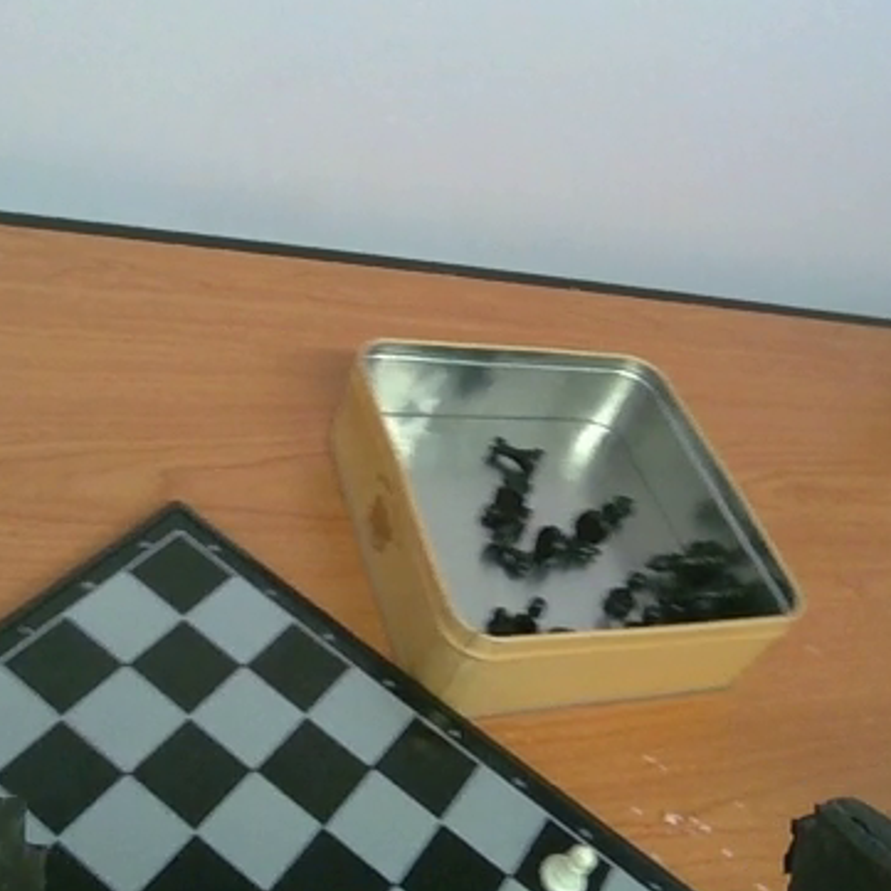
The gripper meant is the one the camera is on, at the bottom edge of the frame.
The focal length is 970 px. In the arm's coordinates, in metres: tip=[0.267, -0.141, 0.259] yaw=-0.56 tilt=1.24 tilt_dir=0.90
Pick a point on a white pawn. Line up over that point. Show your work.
White pawn: at (563, 872)
Where the gripper would land: below the picture
Offset right in the picture ≈ 0.129 m
Offset up in the picture ≈ 0.115 m
Picture right, in the arm's axes = (cos(yaw), sin(yaw)) = (cos(-0.56), sin(-0.56)) = (0.847, -0.531)
Picture up, in the arm's axes = (-sin(yaw), cos(yaw)) = (0.531, 0.847)
Move = offset right × picture right + offset up × picture up = 0.129 × (0.847, -0.531) + 0.115 × (0.531, 0.847) = (0.170, 0.029) m
Goal = tip + move = (0.267, -0.141) + (0.170, 0.029) = (0.437, -0.112) m
Distance to move = √(0.170² + 0.029²) = 0.172 m
Lined up before the move (within 0.02 m)? 0.172 ≥ 0.02, so no
